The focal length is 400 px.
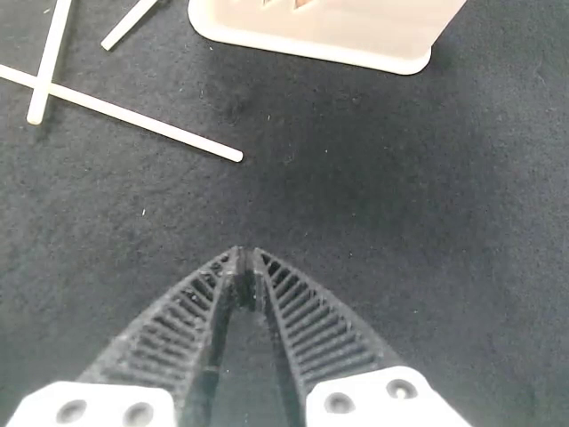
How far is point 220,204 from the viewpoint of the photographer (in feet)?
0.640

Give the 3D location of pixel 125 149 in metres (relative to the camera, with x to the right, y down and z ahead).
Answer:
(-0.075, -0.029, 0.197)

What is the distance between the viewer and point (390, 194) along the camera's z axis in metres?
0.211

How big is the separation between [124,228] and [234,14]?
12.1 centimetres

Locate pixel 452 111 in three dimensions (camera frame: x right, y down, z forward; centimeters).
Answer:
(10.0, -5.6, 23.5)

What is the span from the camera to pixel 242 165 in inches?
7.99

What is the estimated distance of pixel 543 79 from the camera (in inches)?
9.96

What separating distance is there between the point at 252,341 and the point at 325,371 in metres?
0.094

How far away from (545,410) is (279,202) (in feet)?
0.526

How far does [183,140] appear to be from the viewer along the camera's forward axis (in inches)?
7.92

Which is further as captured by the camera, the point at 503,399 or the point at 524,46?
the point at 524,46

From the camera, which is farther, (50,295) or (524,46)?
(524,46)

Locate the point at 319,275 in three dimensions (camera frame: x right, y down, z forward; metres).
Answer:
(0.019, 0.032, 0.192)

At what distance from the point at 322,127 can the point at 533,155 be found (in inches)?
4.91

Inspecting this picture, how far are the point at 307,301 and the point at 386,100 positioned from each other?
0.158 meters

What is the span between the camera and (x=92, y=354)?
6.59 inches

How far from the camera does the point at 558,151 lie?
236 mm

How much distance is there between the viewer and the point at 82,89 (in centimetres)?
20.4

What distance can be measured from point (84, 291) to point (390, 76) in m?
0.196

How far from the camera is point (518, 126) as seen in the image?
238 millimetres
